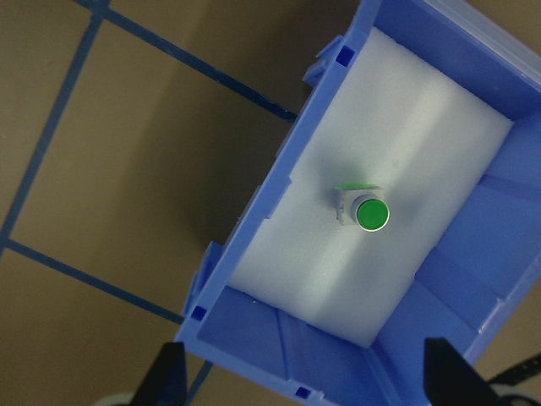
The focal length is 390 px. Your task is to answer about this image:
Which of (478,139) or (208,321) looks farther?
(478,139)

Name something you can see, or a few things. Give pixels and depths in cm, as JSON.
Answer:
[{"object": "blue bin", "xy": [280, 181], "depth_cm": 26.6}, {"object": "button", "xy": [365, 210], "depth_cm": 34.3}]

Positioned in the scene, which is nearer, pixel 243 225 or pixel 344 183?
pixel 243 225

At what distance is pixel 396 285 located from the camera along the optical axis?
415 mm

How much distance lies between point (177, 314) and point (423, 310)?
9.94 inches

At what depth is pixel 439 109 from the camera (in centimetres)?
37.8

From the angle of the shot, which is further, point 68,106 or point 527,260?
point 68,106

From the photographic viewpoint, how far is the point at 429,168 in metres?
0.390

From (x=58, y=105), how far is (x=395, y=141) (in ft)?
1.051

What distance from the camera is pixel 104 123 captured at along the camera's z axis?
369 mm

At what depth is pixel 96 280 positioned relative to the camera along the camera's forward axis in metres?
0.402

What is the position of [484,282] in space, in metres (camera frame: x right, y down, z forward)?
(0.180, 0.069, 0.332)

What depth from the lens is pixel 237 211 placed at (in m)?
0.395

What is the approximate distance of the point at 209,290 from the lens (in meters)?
0.277

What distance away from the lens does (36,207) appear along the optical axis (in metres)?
0.383

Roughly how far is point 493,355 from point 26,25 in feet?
1.937

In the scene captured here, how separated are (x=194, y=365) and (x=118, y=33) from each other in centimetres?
34.5

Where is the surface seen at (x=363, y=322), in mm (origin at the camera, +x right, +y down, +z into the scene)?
(96, 130, 422)
